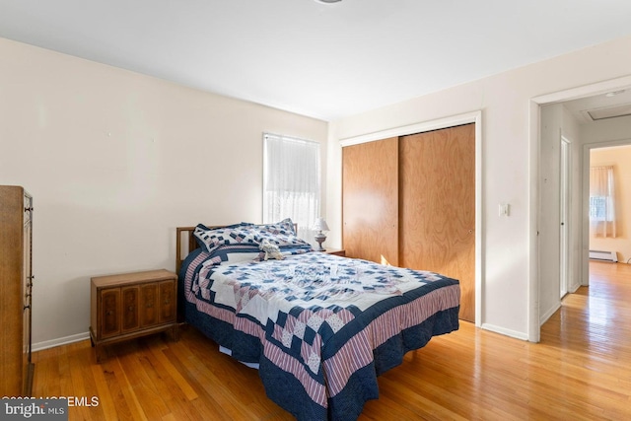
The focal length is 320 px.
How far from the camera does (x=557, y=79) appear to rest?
273 cm

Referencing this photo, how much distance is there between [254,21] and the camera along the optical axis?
221cm

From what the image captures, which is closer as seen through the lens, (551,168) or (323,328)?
(323,328)

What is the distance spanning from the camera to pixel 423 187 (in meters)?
3.70

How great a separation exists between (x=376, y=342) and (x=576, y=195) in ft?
14.3

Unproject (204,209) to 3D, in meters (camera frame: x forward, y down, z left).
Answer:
(3.49, -0.01, 1.23)

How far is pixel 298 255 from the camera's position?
3.38 metres

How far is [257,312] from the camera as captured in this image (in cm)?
206

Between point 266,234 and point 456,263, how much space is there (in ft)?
6.84

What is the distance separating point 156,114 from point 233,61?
3.31 feet

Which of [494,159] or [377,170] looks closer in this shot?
[494,159]

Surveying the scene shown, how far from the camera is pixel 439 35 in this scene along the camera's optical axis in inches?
93.9

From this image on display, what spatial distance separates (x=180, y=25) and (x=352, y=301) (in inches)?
88.5

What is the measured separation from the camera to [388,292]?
2.10m

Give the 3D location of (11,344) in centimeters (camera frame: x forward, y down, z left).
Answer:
(150, 63, 144)

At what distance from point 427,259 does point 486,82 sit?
197 cm

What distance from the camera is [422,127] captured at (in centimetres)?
364

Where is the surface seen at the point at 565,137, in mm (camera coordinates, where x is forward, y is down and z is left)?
(3928, -906, -3104)

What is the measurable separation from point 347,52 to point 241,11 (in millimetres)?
943

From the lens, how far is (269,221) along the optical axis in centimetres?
403

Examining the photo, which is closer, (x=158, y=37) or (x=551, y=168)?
(x=158, y=37)

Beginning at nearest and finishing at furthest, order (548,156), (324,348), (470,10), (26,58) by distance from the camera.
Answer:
(324,348) < (470,10) < (26,58) < (548,156)

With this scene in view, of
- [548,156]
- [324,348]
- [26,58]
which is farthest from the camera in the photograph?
[548,156]
